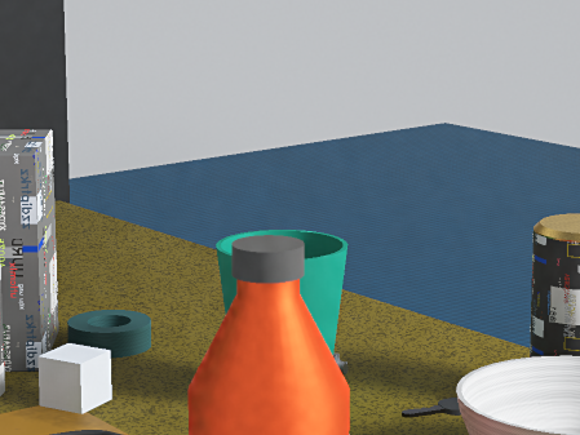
Tell me how far into the scene the point at [319, 244] sits, measured from the camera. I need it in inches.
Answer:
46.5 in.
Work out how far the point at [10, 211] is from the camera's viewpoint. I need it in inches.
Answer:
47.4 in.
Depth-wise, the point at [371, 359] or the point at [563, 417]: which comes first?
Answer:
The point at [563, 417].
At what distance from the camera does the point at [368, 393] appear? I need it in inches.
Answer:
46.6 in.
How far is the point at [45, 359] from where the picture was taken? I need it in inches.
Answer:
45.1 in.
Estimate depth: the point at [160, 251]. I need it in inches.
Answer:
61.9 in.
How far apart are the point at [371, 359] and the point at [160, 251] in real space, point to point? I need it in inches.
Answer:
14.4 in.
